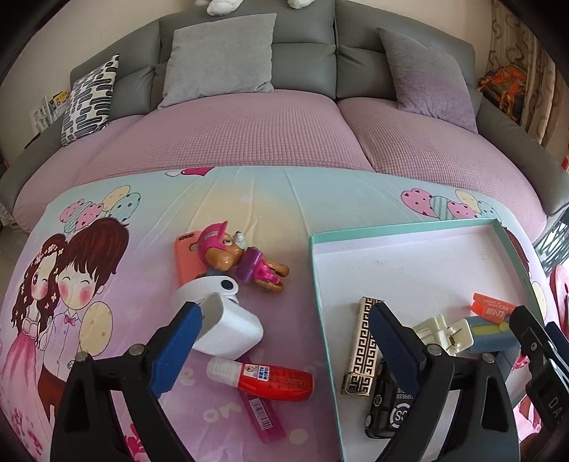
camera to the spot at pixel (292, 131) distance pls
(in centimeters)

38.8 cm.

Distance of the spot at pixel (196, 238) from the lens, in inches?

8.1 in.

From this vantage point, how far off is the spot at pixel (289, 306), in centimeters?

18.2 cm.

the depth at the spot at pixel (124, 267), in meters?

0.198 m.

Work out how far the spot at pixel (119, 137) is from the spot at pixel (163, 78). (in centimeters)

40.8 cm.

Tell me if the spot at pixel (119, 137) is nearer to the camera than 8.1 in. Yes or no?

No.

